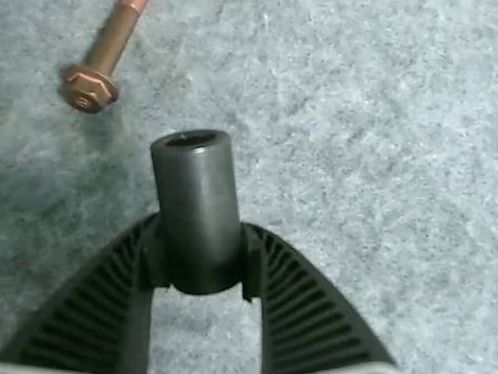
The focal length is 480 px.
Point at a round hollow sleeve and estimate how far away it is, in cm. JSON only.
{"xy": [201, 225], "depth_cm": 10.5}
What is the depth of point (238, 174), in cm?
18.2
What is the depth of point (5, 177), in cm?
16.1
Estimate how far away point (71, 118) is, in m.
0.17
